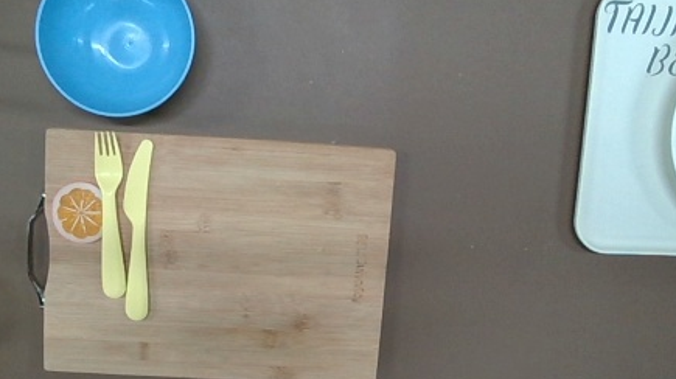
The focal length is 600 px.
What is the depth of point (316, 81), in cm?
58.0
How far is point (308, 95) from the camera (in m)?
0.581
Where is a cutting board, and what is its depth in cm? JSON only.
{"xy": [238, 267], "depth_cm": 58.5}
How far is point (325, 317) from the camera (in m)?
0.596
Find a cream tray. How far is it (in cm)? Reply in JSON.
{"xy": [633, 166], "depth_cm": 60.3}
